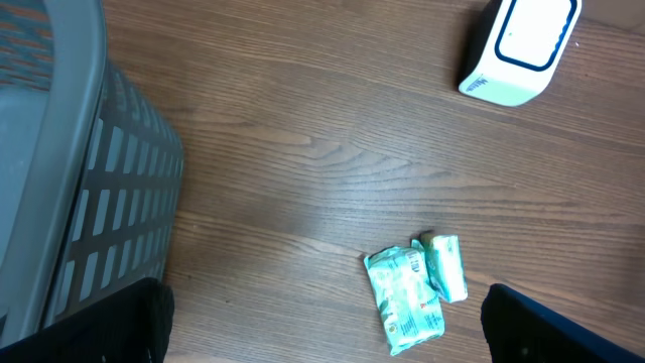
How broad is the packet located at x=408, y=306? roughly 0.067 m
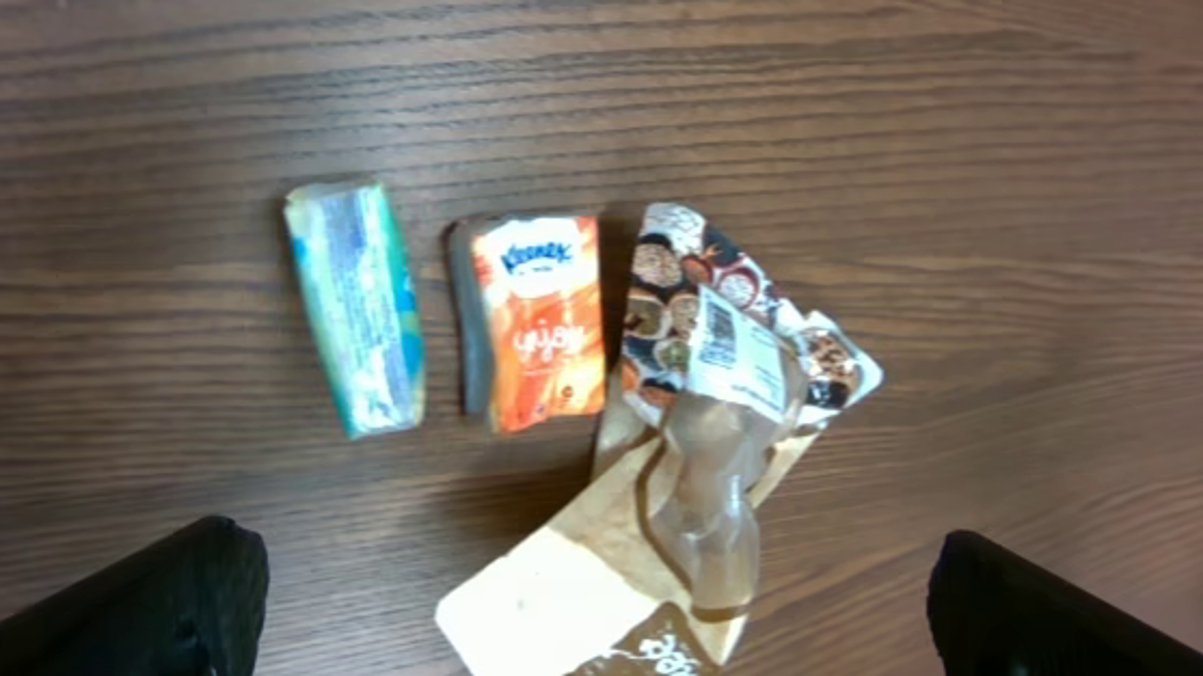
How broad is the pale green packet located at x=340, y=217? roughly 0.029 m
